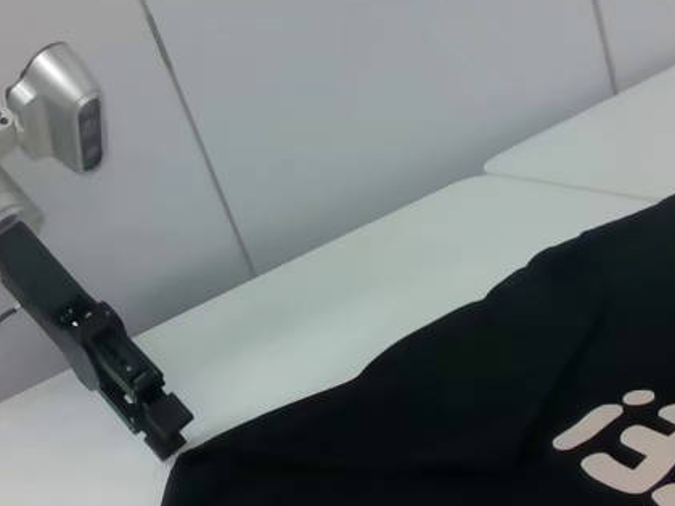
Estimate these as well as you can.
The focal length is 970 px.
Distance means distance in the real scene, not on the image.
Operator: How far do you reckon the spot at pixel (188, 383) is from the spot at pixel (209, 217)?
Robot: 233 mm
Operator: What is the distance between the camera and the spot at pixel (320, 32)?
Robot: 864 mm
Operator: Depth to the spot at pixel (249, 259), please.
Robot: 881 mm
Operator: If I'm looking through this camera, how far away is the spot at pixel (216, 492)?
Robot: 498 mm
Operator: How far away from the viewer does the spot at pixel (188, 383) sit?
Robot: 664 mm
